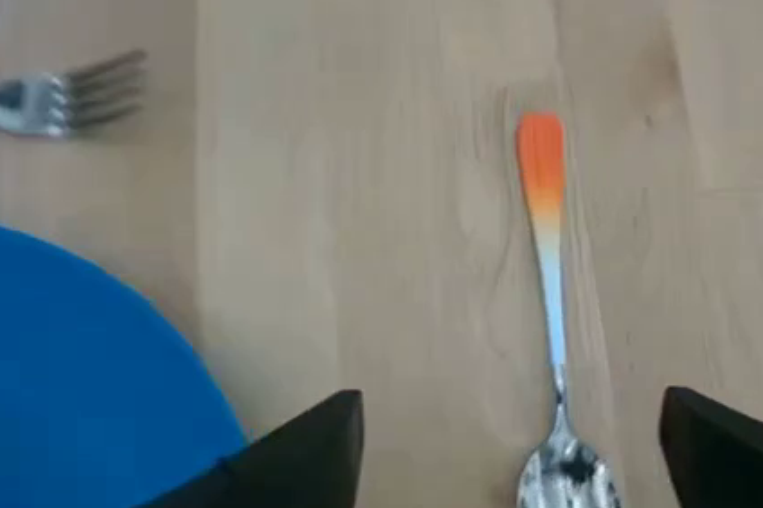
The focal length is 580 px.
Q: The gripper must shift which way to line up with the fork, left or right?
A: Left.
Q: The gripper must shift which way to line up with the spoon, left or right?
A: Right.
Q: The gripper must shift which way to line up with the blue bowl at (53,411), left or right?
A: Left.
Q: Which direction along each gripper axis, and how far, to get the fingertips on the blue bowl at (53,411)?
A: Left: 0.140 m / down: 0.040 m / forward: 0.066 m.
